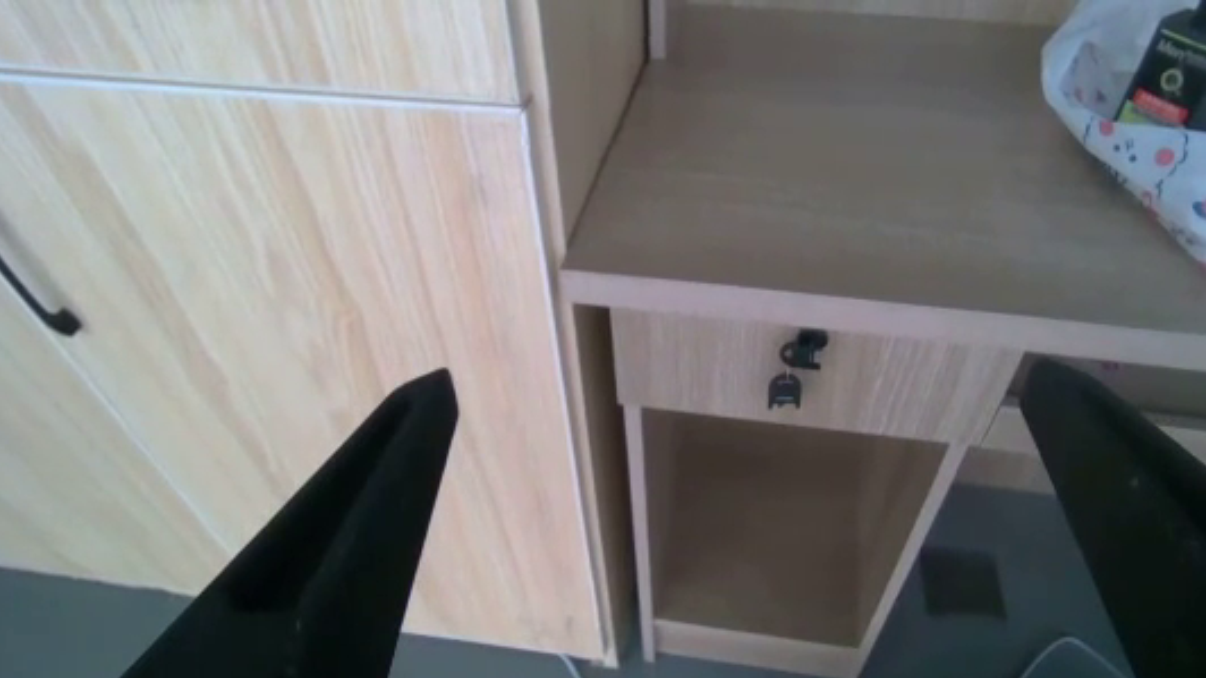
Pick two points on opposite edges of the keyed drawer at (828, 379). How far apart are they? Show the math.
Physical size: about 29.0 cm
Endpoints: (615, 356), (1002, 398)
Size in the image = sqrt((1002 - 615)^2 + (398 - 356)^2) = 389 px
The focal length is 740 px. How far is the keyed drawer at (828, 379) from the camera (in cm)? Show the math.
Depth = focal length * physical size / size in the image = 740 * 29.0 / 389 = 55.2 cm
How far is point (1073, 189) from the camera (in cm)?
55.7
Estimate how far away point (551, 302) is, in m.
0.514
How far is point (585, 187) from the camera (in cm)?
53.9
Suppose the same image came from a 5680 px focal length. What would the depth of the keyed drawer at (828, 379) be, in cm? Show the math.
Depth = focal length * physical size / size in the image = 5680 * 29.0 / 389 = 423.4 cm
